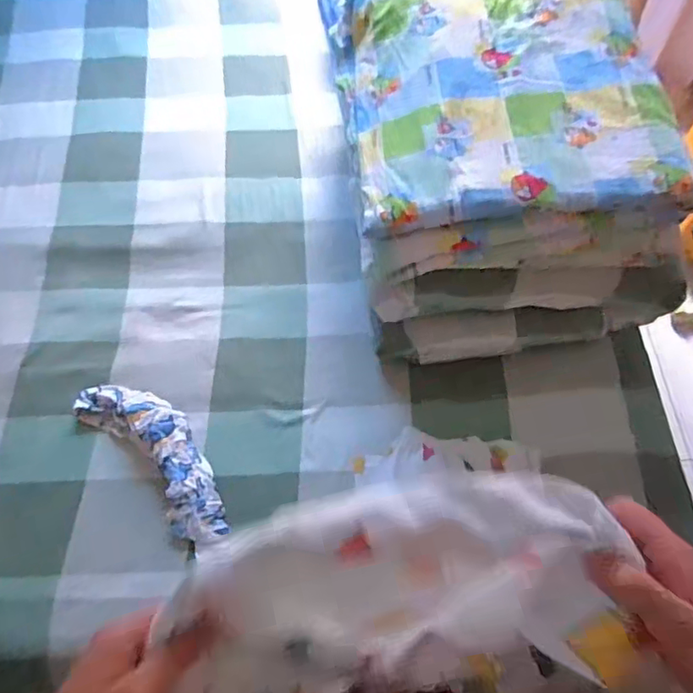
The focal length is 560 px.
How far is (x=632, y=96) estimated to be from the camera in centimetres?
95.7

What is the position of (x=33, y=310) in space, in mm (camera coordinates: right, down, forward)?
(-637, -71, 1104)

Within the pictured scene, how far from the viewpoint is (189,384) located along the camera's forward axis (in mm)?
1043

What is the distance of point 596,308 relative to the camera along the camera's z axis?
1.06 m

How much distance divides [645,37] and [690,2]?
0.17m

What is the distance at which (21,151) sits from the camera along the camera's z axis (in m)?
1.27

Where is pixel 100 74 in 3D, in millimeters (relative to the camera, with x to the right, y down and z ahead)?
(-638, -700, 1426)

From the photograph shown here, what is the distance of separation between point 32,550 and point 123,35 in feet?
4.32

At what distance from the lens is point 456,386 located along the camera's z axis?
3.425 feet

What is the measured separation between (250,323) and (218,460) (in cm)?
29.3

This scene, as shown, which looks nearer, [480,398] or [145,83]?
[480,398]

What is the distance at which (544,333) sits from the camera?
1.03 meters

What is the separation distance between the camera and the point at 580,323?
104.7 centimetres

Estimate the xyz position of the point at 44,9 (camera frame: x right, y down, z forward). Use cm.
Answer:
(-82.5, -91.3, 150.0)

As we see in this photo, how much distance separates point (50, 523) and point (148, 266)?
54.4cm

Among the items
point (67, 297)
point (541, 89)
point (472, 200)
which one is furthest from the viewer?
point (67, 297)

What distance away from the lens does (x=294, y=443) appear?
99.3 cm

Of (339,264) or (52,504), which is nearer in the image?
(52,504)

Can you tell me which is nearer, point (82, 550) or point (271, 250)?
point (82, 550)

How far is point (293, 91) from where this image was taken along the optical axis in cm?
140.3

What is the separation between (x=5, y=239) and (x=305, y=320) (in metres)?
0.67

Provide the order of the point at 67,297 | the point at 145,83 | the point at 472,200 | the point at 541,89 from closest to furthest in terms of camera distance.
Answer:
1. the point at 472,200
2. the point at 541,89
3. the point at 67,297
4. the point at 145,83

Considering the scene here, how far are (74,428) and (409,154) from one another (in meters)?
0.75
